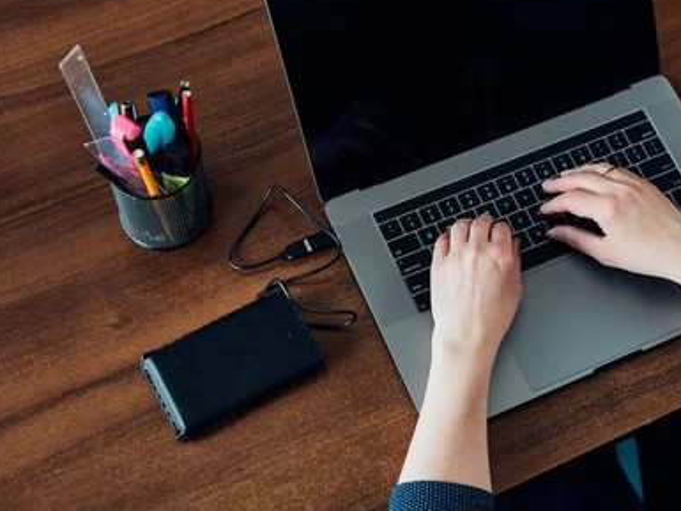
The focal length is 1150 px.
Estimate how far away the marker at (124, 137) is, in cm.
104.7
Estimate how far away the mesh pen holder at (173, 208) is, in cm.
112.1
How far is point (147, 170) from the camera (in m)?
1.055
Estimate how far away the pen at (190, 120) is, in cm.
107.9
